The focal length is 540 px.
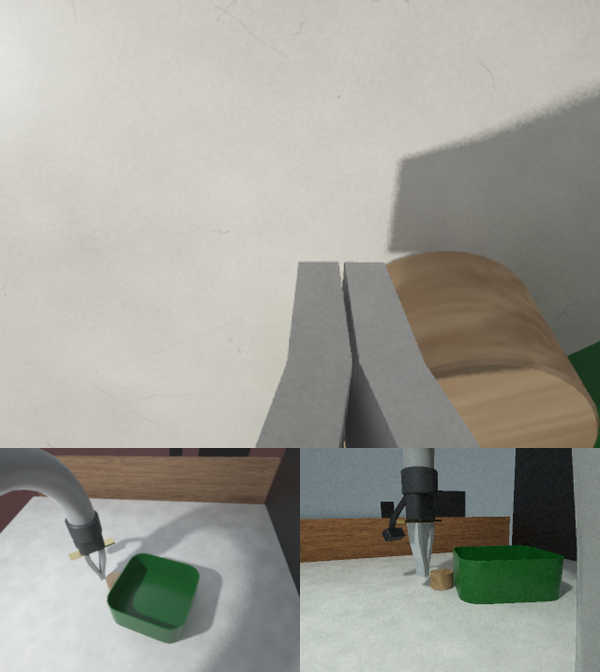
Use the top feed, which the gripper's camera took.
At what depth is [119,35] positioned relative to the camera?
0.10m

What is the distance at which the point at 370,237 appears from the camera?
0.12 meters

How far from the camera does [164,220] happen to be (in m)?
0.12

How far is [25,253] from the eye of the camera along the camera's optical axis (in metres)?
0.13

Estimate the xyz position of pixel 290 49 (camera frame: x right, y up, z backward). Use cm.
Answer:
(-0.2, 3.3, -10.2)

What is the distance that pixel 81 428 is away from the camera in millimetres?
159

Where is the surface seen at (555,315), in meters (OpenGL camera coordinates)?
(0.065, -0.023, -0.139)

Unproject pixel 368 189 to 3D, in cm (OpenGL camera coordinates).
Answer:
(1.5, 0.8, -11.9)

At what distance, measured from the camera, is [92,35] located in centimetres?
10.0

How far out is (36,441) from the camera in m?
0.16

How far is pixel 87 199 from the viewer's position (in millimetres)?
119

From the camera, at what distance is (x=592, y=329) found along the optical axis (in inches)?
5.57
